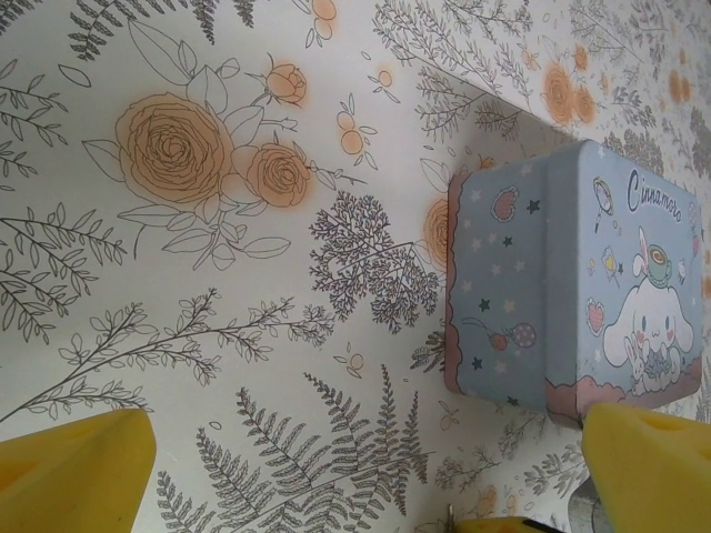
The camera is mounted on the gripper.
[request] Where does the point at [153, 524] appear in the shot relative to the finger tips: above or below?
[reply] below
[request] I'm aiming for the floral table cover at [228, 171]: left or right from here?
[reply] left
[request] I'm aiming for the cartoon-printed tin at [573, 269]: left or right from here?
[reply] right
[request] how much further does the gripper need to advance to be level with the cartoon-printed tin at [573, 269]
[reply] roughly 9.4 centimeters
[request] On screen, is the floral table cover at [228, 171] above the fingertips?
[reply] yes
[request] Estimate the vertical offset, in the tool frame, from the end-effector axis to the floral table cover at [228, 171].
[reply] up: 3.3 centimeters
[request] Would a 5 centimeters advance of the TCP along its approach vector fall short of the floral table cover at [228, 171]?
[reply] yes
